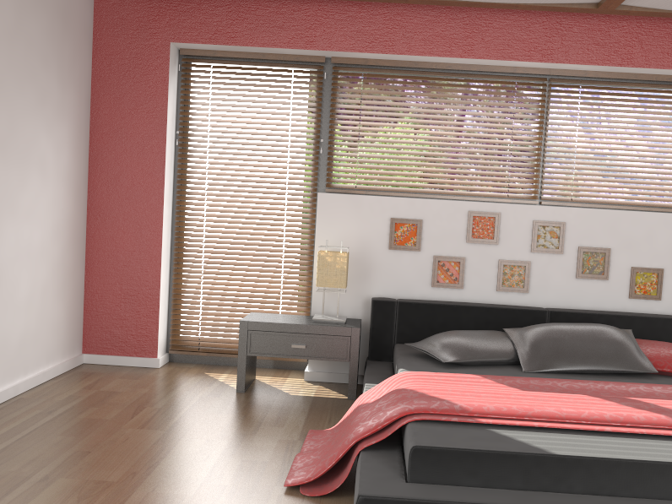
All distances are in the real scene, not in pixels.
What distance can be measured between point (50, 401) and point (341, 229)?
1955mm

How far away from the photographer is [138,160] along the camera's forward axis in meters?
4.88

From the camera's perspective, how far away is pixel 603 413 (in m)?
2.82

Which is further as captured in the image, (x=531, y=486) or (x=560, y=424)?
(x=560, y=424)

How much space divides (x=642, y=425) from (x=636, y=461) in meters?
0.37

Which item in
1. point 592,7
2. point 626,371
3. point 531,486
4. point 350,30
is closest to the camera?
point 531,486

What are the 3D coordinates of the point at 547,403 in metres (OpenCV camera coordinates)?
(0.84, 0.60, 2.93)

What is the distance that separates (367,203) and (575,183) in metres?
1.40

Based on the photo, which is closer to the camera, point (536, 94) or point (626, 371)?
point (626, 371)

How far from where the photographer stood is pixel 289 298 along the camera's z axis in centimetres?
505

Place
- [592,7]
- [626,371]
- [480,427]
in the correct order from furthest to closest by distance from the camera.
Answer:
[592,7] → [626,371] → [480,427]

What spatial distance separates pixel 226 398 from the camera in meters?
4.20

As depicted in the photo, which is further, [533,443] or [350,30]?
[350,30]

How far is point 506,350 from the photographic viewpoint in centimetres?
399

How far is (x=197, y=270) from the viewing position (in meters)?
5.08

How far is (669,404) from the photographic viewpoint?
3023 mm

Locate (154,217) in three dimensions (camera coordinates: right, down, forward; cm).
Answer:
(-118, -22, 489)

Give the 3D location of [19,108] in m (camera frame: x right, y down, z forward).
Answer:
(-1.64, -0.74, 3.95)

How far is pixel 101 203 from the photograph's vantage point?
4.91 meters

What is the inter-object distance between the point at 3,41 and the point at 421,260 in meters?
2.61

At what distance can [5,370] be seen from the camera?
393cm

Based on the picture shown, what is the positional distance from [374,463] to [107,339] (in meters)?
2.83

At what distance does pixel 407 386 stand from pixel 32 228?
2.31m
